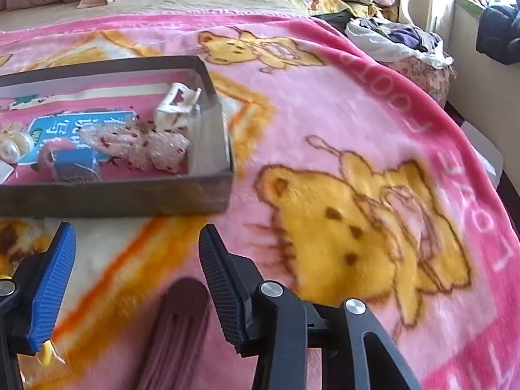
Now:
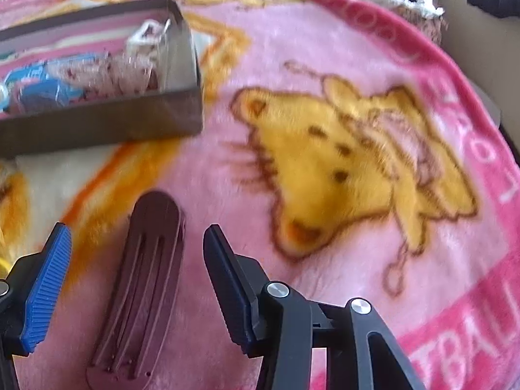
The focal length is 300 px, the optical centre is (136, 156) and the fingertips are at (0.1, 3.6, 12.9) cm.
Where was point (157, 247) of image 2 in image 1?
[186, 327]
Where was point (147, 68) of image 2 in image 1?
[182, 147]
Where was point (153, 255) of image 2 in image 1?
[182, 334]
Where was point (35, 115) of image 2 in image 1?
[69, 185]
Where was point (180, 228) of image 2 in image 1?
[207, 310]
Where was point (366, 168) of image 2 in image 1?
[374, 250]
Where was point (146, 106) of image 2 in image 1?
[180, 187]
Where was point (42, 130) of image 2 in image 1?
[74, 198]
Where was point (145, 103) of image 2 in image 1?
[179, 185]
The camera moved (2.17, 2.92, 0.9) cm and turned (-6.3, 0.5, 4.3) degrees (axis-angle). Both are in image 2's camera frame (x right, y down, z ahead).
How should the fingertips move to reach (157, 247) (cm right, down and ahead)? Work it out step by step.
In image 1: (186, 327)
Lens distortion: too large to triangulate
Depth ≈ 14.5 cm
Right of the camera = (x − centre x) × depth / focal length = (157 − 136) × 14.5 / 300 = 1.0 cm
Down from the camera = (y − centre y) × depth / focal length = (247 − 156) × 14.5 / 300 = 4.4 cm
Offset = (right, down, depth) − fingertips = (1.0, 4.4, 14.5) − (0.1, 3.6, 12.9) = (0.9, 0.8, 1.6) cm
Between the fingers? maybe
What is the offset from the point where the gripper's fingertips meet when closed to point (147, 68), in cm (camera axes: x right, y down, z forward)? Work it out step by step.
In image 1: (182, 147)
Lens distortion: too large to triangulate
Depth ≈ 20.1 cm
Right of the camera ≈ 0.7 cm
Down from the camera ≈ -6.1 cm
Offset = (right, down, depth) − fingertips = (0.7, -6.1, 20.1) − (0.1, 3.6, 12.9) = (0.6, -9.7, 7.2) cm
Between the fingers? no
